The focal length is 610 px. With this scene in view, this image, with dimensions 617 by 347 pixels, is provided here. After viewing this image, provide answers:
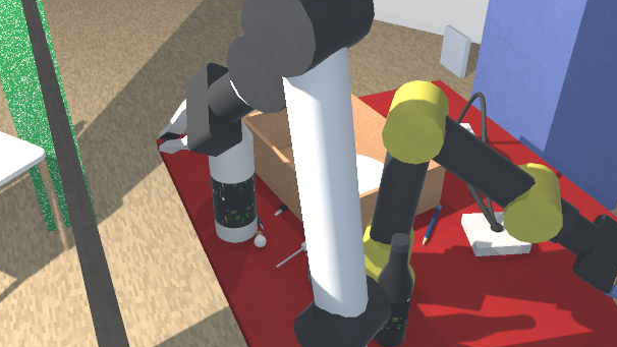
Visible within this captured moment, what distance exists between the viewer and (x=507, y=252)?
4.142 feet

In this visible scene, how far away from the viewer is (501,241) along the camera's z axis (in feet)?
4.130

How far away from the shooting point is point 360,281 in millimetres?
852

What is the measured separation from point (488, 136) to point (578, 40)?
61.7 cm

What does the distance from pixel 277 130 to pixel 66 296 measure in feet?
3.941

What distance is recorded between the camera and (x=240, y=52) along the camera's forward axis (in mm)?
751

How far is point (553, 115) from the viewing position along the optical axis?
2.129 meters

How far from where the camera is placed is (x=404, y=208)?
1.031 m

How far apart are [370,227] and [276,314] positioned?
0.777 ft

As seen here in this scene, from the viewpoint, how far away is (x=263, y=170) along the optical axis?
1.445 metres

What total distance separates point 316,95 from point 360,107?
0.857 m

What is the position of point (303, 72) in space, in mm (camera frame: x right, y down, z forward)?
(-5, -108, 655)

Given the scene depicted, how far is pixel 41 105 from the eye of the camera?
223.1cm

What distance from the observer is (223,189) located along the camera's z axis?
1.213m

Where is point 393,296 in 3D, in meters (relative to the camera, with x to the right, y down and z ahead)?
(0.140, 0.202, 1.000)

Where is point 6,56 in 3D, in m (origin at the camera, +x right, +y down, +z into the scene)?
(-1.001, -0.389, 2.092)
